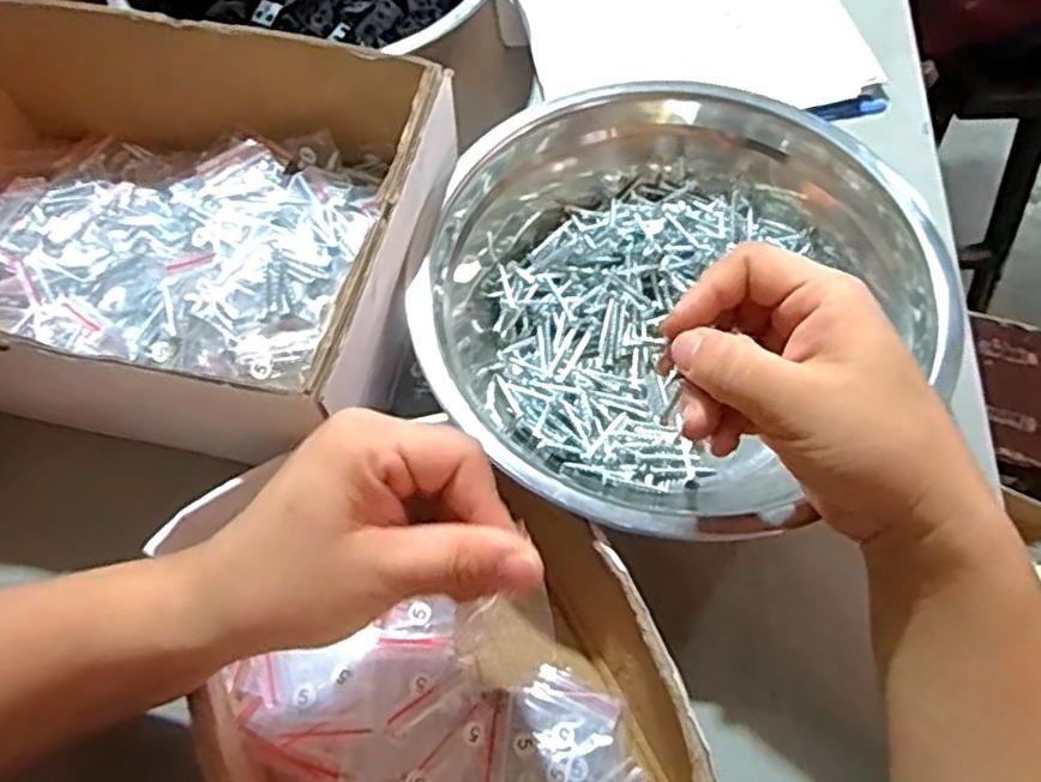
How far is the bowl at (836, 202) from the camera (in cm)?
41.2
